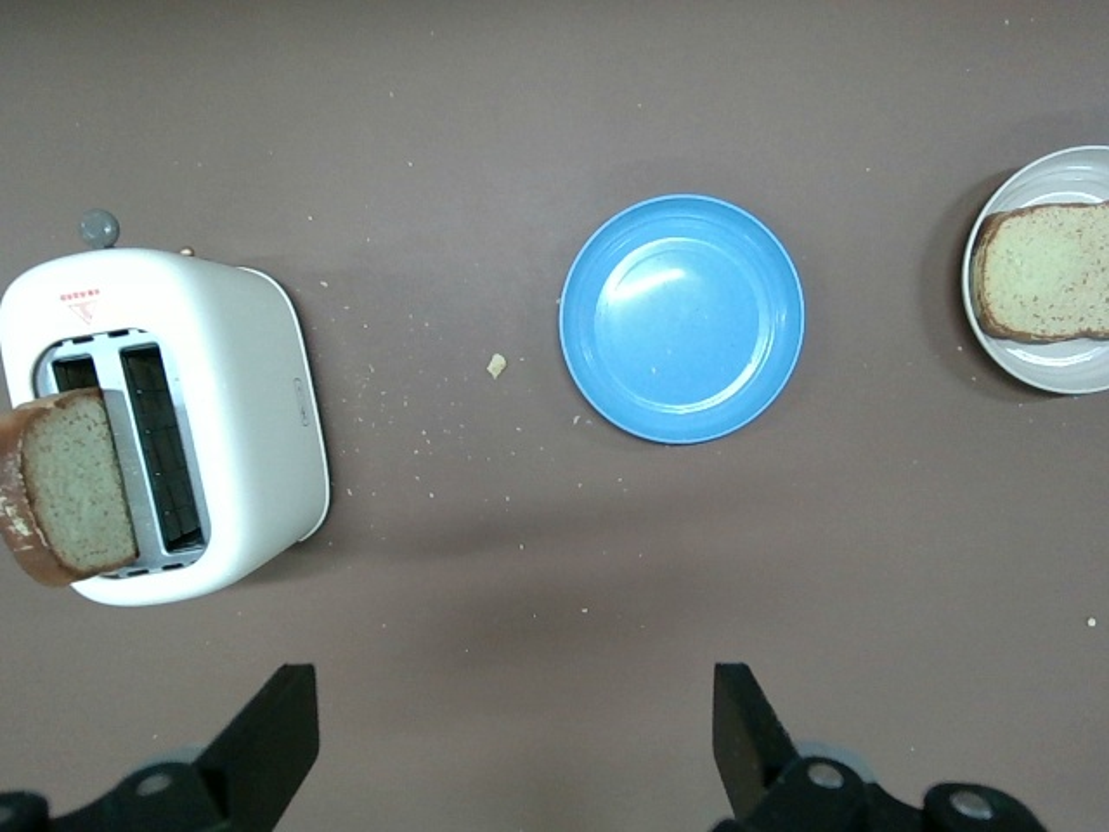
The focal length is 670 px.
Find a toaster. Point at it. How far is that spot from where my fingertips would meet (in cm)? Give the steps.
Where the fingertips would meet: at (517, 677), depth ≈ 16.4 cm
Toaster: at (191, 342), depth ≈ 40.3 cm
Ahead = object depth - fingertip depth = 40.3 - 16.4 = 23.9 cm
Right of the fingertips ≈ -21.2 cm
Down from the fingertips ≈ -11.1 cm
Distance = sqrt(ahead^2 + right^2 + down^2) = sqrt(23.9^2 + (-21.2)^2 + (-11.1)^2) = 33.8 cm
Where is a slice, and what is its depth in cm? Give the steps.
Location: (66, 529)
Opposite edges: (38, 400), (76, 578)
Apparent size = sqrt((76 - 38)^2 + (578 - 400)^2) = 182 px
Physical size ≈ 10.0 cm
Distance from the camera = focal length * physical size / apparent size = 670 * 10.0 / 182 = 36.8 cm
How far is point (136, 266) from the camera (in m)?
0.40
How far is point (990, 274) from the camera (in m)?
0.54
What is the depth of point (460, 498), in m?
0.58
